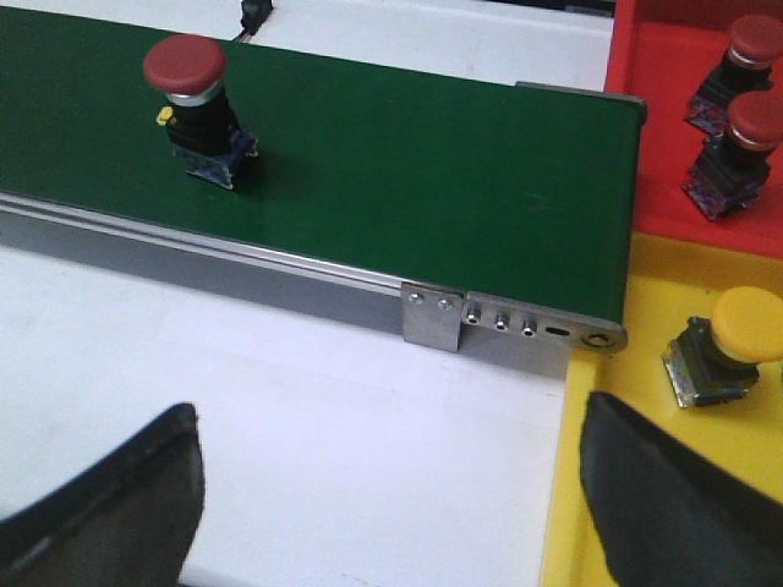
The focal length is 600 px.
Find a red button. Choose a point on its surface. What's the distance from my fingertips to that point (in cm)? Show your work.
Where the fingertips would meet: pixel (403, 444), depth ≈ 11.7 cm
Red button: pixel (184, 64), depth ≈ 29.0 cm
Forward = object depth - fingertip depth = 29.0 - 11.7 = 17.3 cm
Right of the fingertips ≈ -10.0 cm
Down from the fingertips ≈ -13.5 cm
Total distance = sqrt(forward^2 + right^2 + down^2) = sqrt(17.3^2 + (-10.0)^2 + (-13.5)^2) = 24.1 cm
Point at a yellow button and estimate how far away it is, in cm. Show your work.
Location: (746, 312)
Edge pixels: (746, 286), (746, 361)
Size in pixels = 361 - 286 = 75 px
Physical size ≈ 3.6 cm
Depth = focal length * physical size / size in pixels = 600 * 3.6 / 75 = 28.8 cm
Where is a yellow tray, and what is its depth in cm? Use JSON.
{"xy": [675, 281], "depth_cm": 37.0}
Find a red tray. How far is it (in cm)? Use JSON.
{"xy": [667, 42], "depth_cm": 48.0}
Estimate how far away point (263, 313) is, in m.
0.38
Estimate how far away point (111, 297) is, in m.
0.39
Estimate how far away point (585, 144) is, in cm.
34.2
